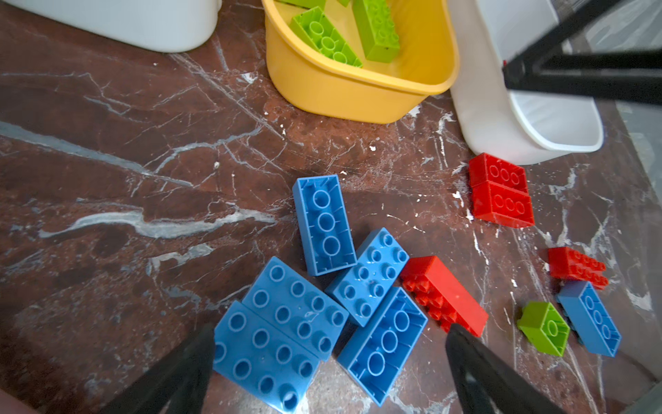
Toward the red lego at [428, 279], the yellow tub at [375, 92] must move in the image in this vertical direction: down.
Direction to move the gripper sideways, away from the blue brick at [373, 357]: left.
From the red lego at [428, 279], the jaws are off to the left as seen in the photo.
